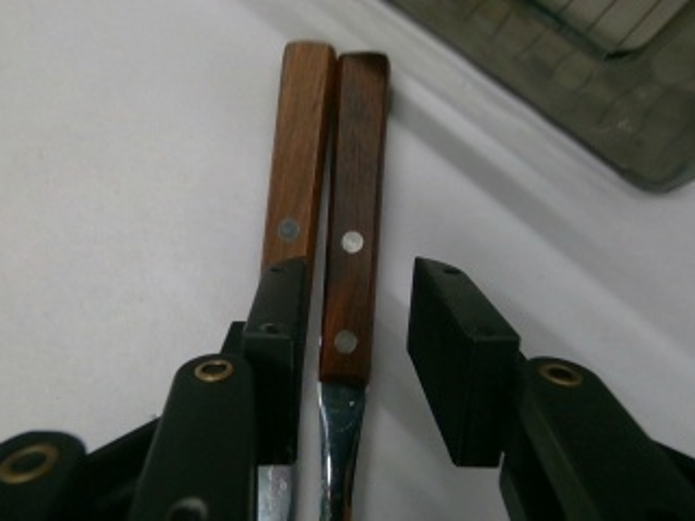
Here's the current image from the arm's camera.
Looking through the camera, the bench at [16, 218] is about 13.6 cm away.
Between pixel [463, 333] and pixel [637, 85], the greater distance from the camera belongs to pixel [637, 85].
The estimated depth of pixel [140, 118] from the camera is 14.5 cm.
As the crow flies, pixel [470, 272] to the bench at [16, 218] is 13.7 cm.
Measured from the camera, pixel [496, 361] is 7.4 cm away.
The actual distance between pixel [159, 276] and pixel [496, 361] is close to 9.7 cm.
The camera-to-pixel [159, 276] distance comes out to 13.3 cm.
